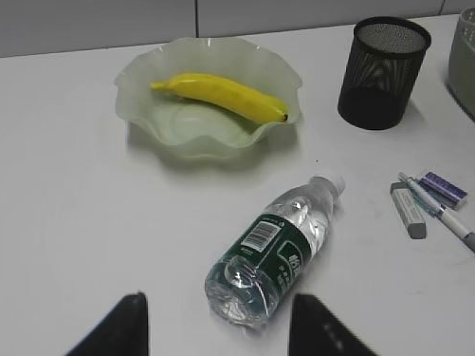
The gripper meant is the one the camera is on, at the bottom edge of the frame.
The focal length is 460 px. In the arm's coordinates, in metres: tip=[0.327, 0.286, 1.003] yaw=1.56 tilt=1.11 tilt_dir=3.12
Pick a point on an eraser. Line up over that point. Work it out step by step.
Eraser: at (412, 219)
Going straight down, the gripper lands: below the picture
Gap right in the picture ≈ 0.195 m
Gap up in the picture ≈ 0.236 m
Picture right, in the arm's axes = (cos(yaw), sin(yaw)) = (cos(1.56), sin(1.56)) = (0.011, 1.000)
Picture up, in the arm's axes = (-sin(yaw), cos(yaw)) = (-1.000, 0.011)
Move = gap right * picture right + gap up * picture up = 0.195 * (0.011, 1.000) + 0.236 * (-1.000, 0.011) = (-0.234, 0.198) m
New position = tip + move = (0.327, 0.286) + (-0.234, 0.198) = (0.093, 0.484) m
Length of the move = sqrt((-0.234)^2 + 0.198^2) = 0.307 m
Already lined up (within 0.02 m)? 0.307 >= 0.02, so no
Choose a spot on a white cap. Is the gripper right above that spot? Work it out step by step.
White cap: at (335, 183)
Going straight down, the gripper lands: below the picture
Gap right in the picture ≈ 0.118 m
Gap up in the picture ≈ 0.255 m
Picture right, in the arm's axes = (cos(yaw), sin(yaw)) = (cos(1.56), sin(1.56)) = (0.011, 1.000)
Picture up, in the arm's axes = (-sin(yaw), cos(yaw)) = (-1.000, 0.011)
Move = gap right * picture right + gap up * picture up = 0.118 * (0.011, 1.000) + 0.255 * (-1.000, 0.011) = (-0.254, 0.121) m
New position = tip + move = (0.327, 0.286) + (-0.254, 0.121) = (0.073, 0.407) m
Length of the move = sqrt((-0.254)^2 + 0.121^2) = 0.281 m
Lined up (within 0.02 m)? 0.281 >= 0.02, so no
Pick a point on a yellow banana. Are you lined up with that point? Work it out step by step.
Yellow banana: at (233, 96)
Going straight down, the gripper lands: below the picture
Gap right in the picture ≈ 0.028 m
Gap up in the picture ≈ 0.399 m
Picture right, in the arm's axes = (cos(yaw), sin(yaw)) = (cos(1.56), sin(1.56)) = (0.011, 1.000)
Picture up, in the arm's axes = (-sin(yaw), cos(yaw)) = (-1.000, 0.011)
Move = gap right * picture right + gap up * picture up = 0.028 * (0.011, 1.000) + 0.399 * (-1.000, 0.011) = (-0.399, 0.032) m
New position = tip + move = (0.327, 0.286) + (-0.399, 0.032) = (-0.072, 0.318) m
Length of the move = sqrt((-0.399)^2 + 0.032^2) = 0.400 m
Lined up (within 0.02 m)? 0.400 >= 0.02, so no
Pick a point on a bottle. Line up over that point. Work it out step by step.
Bottle: at (255, 273)
Going straight down, the gripper lands: below the picture
Gap right in the picture ≈ 0.035 m
Gap up in the picture ≈ 0.143 m
Picture right, in the arm's axes = (cos(yaw), sin(yaw)) = (cos(1.56), sin(1.56)) = (0.011, 1.000)
Picture up, in the arm's axes = (-sin(yaw), cos(yaw)) = (-1.000, 0.011)
Move = gap right * picture right + gap up * picture up = 0.035 * (0.011, 1.000) + 0.143 * (-1.000, 0.011) = (-0.143, 0.037) m
New position = tip + move = (0.327, 0.286) + (-0.143, 0.037) = (0.184, 0.323) m
Length of the move = sqrt((-0.143)^2 + 0.037^2) = 0.148 m
Already lined up (within 0.02 m)? 0.148 >= 0.02, so no
